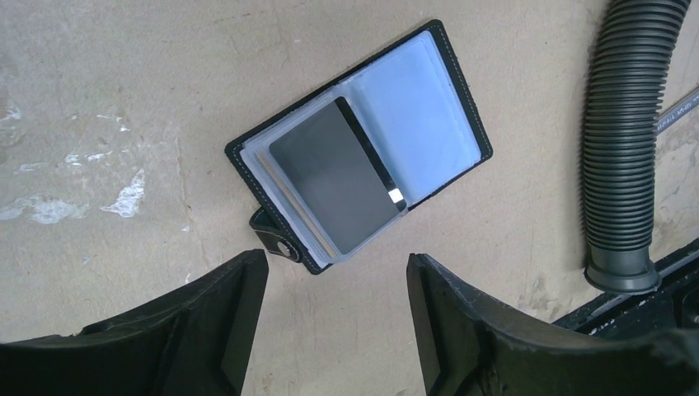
Input: Imagine wiping the image blank with a sideways stroke beginning at the left border. Does the ribbed hose at x=639, y=33 vanish ahead of the centre point?
A. yes
B. no
Output: B
Input: Between saying the ribbed hose at x=639, y=33 is on the photo's right and saying it is on the photo's left, which is accurate, the first or the second?
A. the second
B. the first
Output: B
